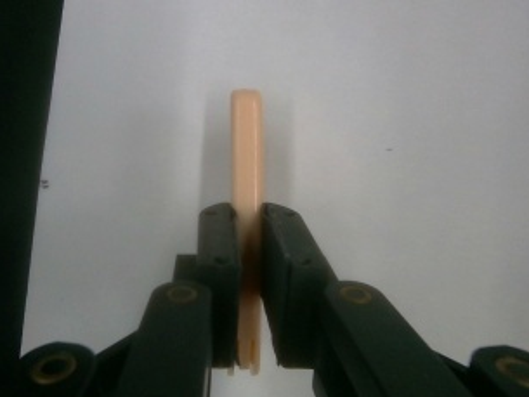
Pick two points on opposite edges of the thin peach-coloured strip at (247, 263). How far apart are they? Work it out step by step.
True size ≈ 6.7 cm
Edges: (247, 91), (247, 368)
Size in pixels = 368 − 91 = 277 px
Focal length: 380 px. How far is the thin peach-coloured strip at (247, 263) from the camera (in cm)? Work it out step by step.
Distance from the camera = focal length × true size ÷ size in pixels = 380 × 6.7 ÷ 277 = 9.2 cm
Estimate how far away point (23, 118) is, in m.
0.13
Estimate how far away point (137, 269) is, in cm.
12.9
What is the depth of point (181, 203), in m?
0.13
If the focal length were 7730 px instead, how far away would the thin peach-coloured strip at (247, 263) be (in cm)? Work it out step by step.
Distance from the camera = focal length × true size ÷ size in pixels = 7730 × 6.7 ÷ 277 = 187.0 cm
